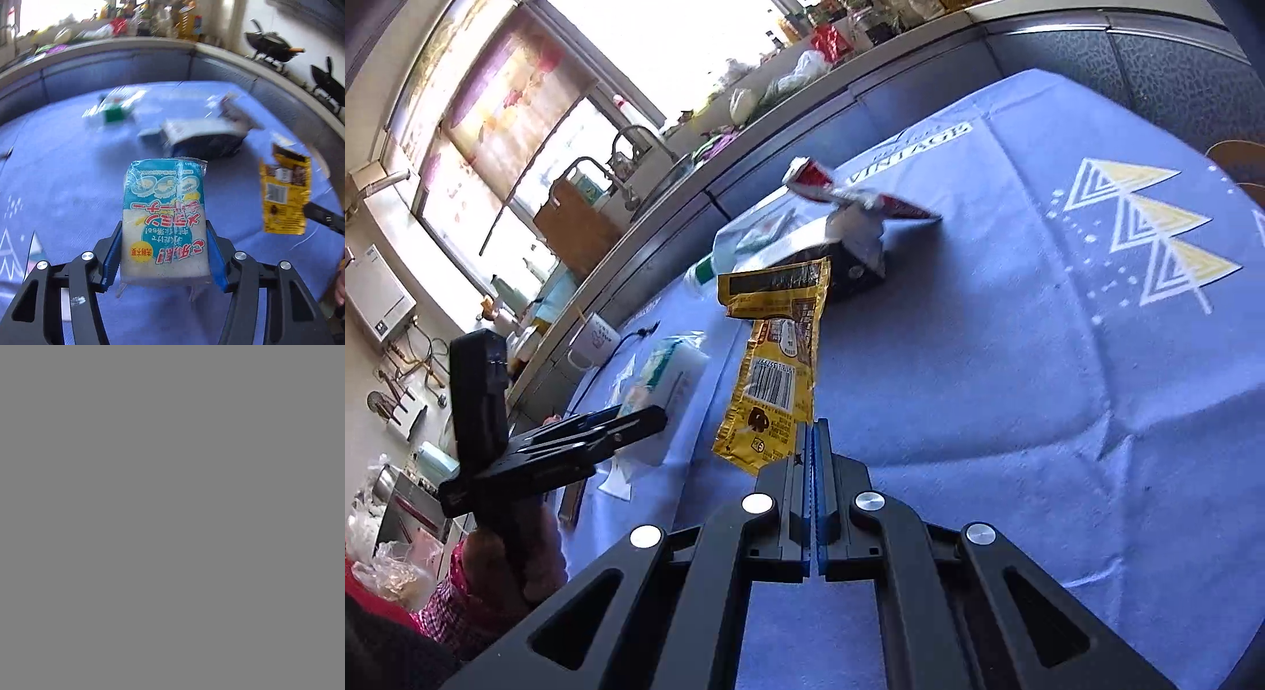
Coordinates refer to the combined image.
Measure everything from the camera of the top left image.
Is the white sponge pack at pixel x=166, y=215's width under 0.12m?
yes
The bottle at pixel x=112, y=112 to the white sponge pack at pixel x=166, y=215, how far (metres)?
about 0.16m
